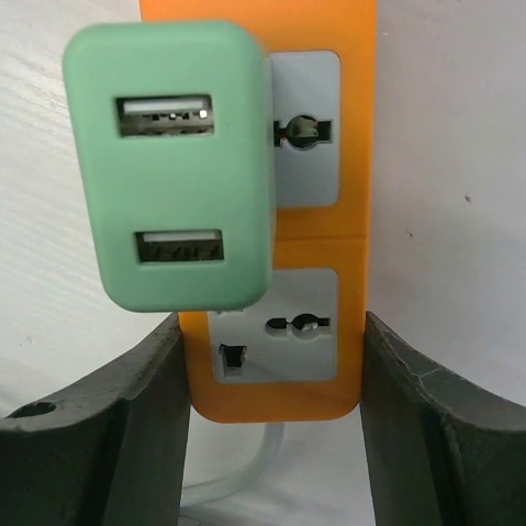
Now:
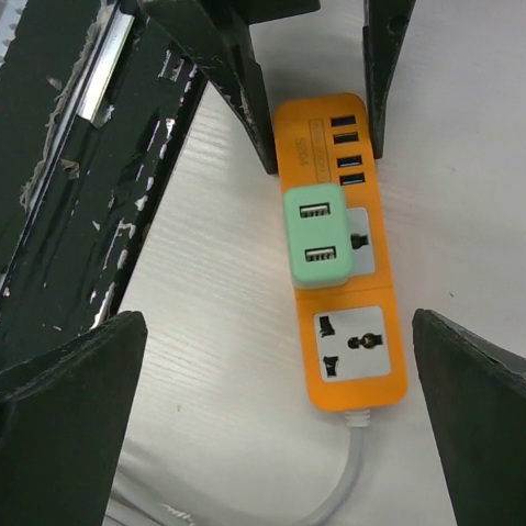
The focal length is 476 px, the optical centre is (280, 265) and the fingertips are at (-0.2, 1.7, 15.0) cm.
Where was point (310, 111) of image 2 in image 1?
out of view
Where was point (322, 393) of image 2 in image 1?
[214, 399]
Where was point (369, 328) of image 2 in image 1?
[309, 306]
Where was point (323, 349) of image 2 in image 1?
[219, 333]
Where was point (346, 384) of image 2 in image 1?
[256, 389]
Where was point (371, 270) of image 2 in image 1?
[330, 200]
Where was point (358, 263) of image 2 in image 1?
[304, 181]
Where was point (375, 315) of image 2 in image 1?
[323, 285]
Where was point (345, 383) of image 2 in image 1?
[254, 388]
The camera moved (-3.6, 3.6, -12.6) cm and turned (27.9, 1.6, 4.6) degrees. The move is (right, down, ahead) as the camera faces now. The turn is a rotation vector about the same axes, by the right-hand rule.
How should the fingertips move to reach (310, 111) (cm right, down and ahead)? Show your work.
Same point in image 1: out of view, so can't triangulate
Estimated depth ≈ 24.4 cm
Right of the camera = (x − centre x) × depth / focal length = (310 − 280) × 24.4 / 476 = 1.5 cm
Down from the camera = (y − centre y) × depth / focal length = (111 − 265) × 24.4 / 476 = -7.9 cm
Offset = (right, down, depth) − fingertips = (1.5, -7.9, 24.4) − (-0.2, 1.7, 15.0) = (1.7, -9.6, 9.4) cm
If I closed now, would that point be between the fingertips? no
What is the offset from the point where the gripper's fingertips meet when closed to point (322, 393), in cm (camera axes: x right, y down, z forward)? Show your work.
Same point in image 1: (214, 399)
Lens distortion: small
Without the rotation = (214, 399) rotated by (-27.9, -1.6, -4.6) degrees = (202, 728)
Shift in y = 728 − 393 = 335 px
Pixels from centre = 728 − 265 = 463 px
Depth = (focal length × move down − pixels from centre × move ahead) / shift = (476 × 3.6 − 463 × (-12.6)) / 335 = (1713.6 − (-5833.8)) / 335 = 7547.4 / 335 = 22.5 cm
Right of the camera = (x − centre x) × depth / focal length = (322 − 280) × 22.5 / 476 = 2.0 cm
Down from the camera = (y − centre y) × depth / focal length = (393 − 265) × 22.5 / 476 = 6.1 cm
Offset = (right, down, depth) − fingertips = (2.0, 6.1, 22.5) − (-0.2, 1.7, 15.0) = (2.2, 4.4, 7.5) cm
If I closed now, would that point be between the fingertips? no
